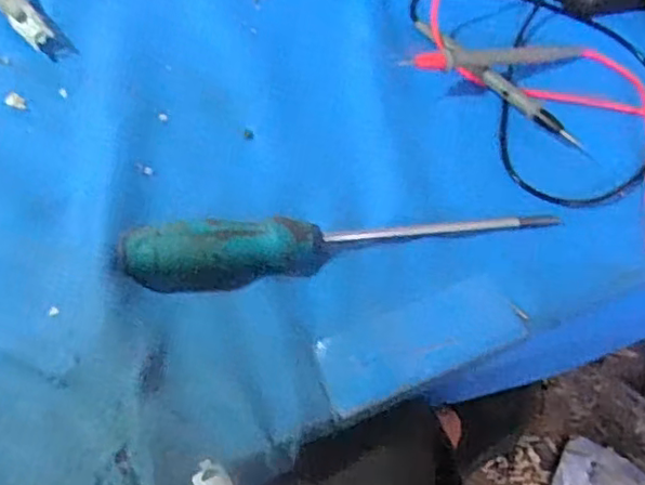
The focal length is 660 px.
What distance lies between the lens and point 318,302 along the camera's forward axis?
14.29 inches

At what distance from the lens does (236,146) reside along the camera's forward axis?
413 mm

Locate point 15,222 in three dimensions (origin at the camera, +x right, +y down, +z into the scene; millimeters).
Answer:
(-177, -12, 382)

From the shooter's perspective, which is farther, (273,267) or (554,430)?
(554,430)

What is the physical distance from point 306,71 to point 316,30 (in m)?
0.040

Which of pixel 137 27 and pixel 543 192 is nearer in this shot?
pixel 543 192

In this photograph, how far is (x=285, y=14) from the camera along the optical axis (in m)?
0.469

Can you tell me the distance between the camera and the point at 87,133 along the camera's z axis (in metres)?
0.413

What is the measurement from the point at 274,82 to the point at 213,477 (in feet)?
0.847

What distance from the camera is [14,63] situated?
441mm

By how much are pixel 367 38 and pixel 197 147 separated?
14.5 cm

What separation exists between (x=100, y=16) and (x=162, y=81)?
0.259 feet

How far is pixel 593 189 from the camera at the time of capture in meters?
0.406

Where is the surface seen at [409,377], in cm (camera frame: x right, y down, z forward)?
(4.6, 7.1, 34.9)

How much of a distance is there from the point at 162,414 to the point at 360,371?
102 millimetres

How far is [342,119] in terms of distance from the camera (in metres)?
0.425

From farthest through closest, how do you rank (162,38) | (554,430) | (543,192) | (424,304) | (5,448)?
(554,430), (162,38), (543,192), (424,304), (5,448)

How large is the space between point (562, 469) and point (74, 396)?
80.1cm

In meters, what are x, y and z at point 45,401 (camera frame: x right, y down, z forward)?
(-0.138, 0.079, 0.331)

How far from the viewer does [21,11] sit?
0.442m

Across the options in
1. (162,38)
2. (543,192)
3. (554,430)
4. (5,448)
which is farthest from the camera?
(554,430)

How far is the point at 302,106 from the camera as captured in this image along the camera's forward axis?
0.429m

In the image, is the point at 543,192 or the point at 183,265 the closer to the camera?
the point at 183,265
